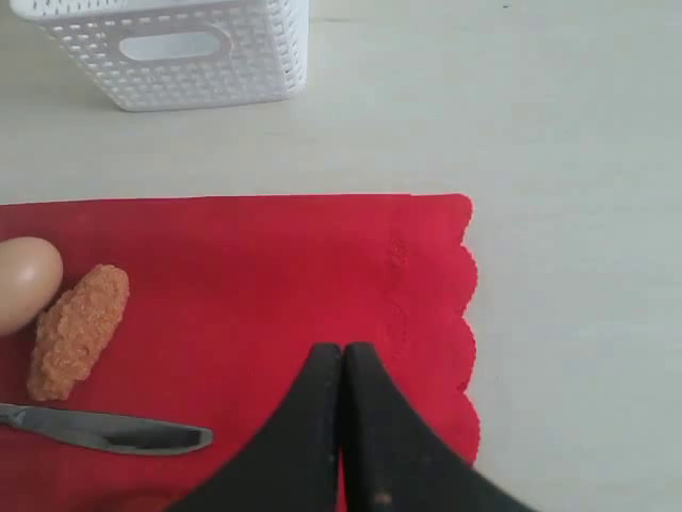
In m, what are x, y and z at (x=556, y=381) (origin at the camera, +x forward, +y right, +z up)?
(0.252, 0.104, -0.069)

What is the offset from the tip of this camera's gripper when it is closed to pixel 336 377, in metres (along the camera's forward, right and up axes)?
(-0.022, 0.000, 0.006)

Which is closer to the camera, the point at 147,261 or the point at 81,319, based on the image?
the point at 81,319

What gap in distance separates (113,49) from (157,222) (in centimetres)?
9.5

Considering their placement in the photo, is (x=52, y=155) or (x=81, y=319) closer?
(x=81, y=319)

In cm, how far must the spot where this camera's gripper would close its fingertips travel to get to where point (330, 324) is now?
14.8

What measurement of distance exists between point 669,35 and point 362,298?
0.807 feet

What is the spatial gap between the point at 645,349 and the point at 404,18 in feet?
0.79

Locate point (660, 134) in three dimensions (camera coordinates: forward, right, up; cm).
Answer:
(29.5, 17.8, 5.6)

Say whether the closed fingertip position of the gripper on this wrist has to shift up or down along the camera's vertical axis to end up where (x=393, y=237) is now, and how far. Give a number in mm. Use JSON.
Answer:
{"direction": "up", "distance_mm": 31}

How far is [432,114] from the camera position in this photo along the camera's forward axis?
12.44 inches

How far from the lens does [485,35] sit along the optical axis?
0.33m

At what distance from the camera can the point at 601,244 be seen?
274 mm

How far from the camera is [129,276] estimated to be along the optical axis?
0.942 ft

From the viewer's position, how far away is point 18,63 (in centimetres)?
37.0

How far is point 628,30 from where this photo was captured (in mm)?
323

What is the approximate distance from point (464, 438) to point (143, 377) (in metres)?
0.16

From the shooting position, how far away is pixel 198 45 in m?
0.29

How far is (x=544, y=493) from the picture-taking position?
9.25 inches

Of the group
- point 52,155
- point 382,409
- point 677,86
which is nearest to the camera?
point 382,409

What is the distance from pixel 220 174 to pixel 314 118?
0.220ft

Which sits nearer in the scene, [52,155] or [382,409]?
[382,409]

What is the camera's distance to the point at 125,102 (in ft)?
1.09

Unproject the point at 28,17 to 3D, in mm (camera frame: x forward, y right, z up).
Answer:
(261, -153, 107)

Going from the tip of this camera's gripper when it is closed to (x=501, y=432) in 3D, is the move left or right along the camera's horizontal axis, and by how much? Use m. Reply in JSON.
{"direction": "right", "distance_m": 0.076}

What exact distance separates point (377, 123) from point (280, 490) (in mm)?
274

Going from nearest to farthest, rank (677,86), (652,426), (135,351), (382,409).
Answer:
(382,409)
(652,426)
(135,351)
(677,86)
